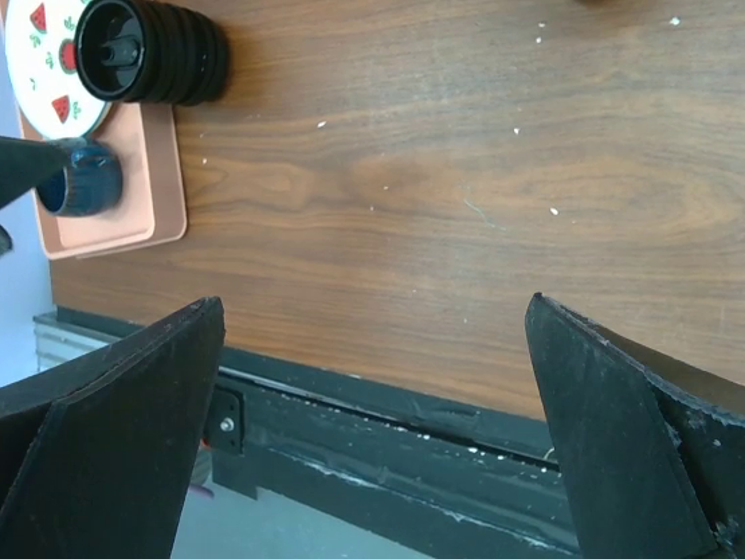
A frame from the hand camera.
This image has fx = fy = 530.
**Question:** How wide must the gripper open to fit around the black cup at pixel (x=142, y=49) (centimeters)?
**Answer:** ~8.6 cm

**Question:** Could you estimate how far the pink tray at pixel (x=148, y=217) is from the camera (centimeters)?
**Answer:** ~58.0 cm

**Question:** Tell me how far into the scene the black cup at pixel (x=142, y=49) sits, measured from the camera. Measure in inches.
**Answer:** ~17.4 in

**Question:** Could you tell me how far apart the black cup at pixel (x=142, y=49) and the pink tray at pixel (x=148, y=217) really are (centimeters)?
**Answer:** ~20.0 cm

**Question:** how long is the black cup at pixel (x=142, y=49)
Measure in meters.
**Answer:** ~0.131 m

